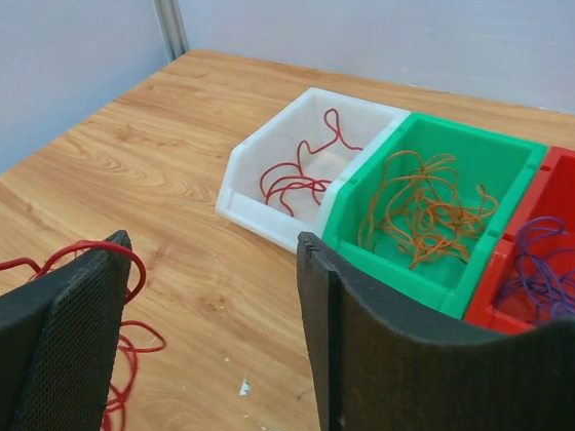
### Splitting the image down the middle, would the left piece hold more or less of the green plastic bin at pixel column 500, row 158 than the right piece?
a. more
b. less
b

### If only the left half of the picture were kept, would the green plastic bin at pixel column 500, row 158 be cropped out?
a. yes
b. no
a

